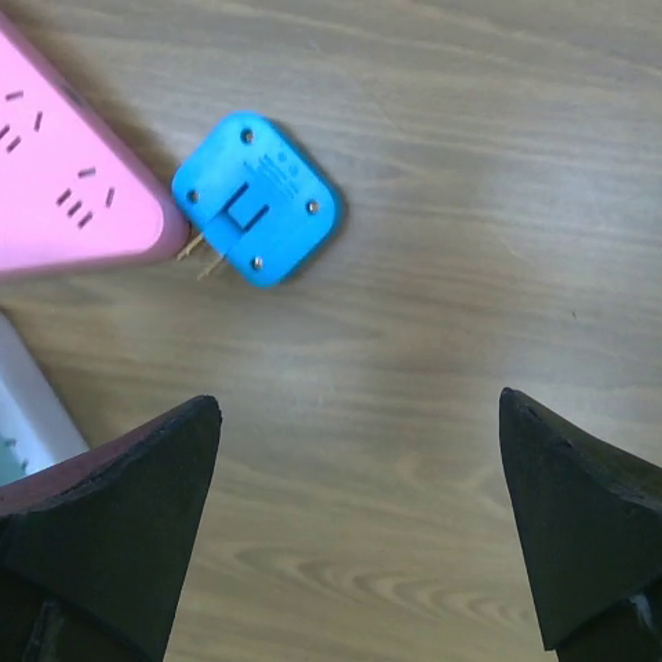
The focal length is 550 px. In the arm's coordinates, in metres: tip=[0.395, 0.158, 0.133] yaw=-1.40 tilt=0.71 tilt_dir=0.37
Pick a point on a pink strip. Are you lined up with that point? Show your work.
Pink strip: pixel (15, 153)
Spot straight below the gripper: (405, 336)
Error right in the picture ≈ -0.155 m
Error up in the picture ≈ 0.082 m
Picture right, in the arm's axes = (cos(yaw), sin(yaw)) = (cos(-1.40), sin(-1.40)) = (0.170, -0.985)
Picture up, in the arm's axes = (-sin(yaw), cos(yaw)) = (0.985, 0.170)
Move = error right * picture right + error up * picture up = -0.155 * (0.170, -0.985) + 0.082 * (0.985, 0.170) = (0.054, 0.167) m
Target = tip + move = (0.395, 0.158) + (0.054, 0.167) = (0.449, 0.325) m
Length of the move = sqrt(0.054^2 + 0.167^2) = 0.176 m
Lined up (within 0.02 m)? 0.176 >= 0.02, so no
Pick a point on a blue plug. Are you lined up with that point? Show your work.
Blue plug: pixel (257, 200)
Spot straight below the gripper: (405, 336)
Error right in the picture ≈ -0.060 m
Error up in the picture ≈ 0.061 m
Picture right, in the arm's axes = (cos(yaw), sin(yaw)) = (cos(-1.40), sin(-1.40)) = (0.170, -0.985)
Picture up, in the arm's axes = (-sin(yaw), cos(yaw)) = (0.985, 0.170)
Move = error right * picture right + error up * picture up = -0.060 * (0.170, -0.985) + 0.061 * (0.985, 0.170) = (0.050, 0.069) m
Target = tip + move = (0.395, 0.158) + (0.050, 0.069) = (0.445, 0.227) m
Length of the move = sqrt(0.050^2 + 0.069^2) = 0.085 m
Lined up (within 0.02 m)? 0.085 >= 0.02, so no
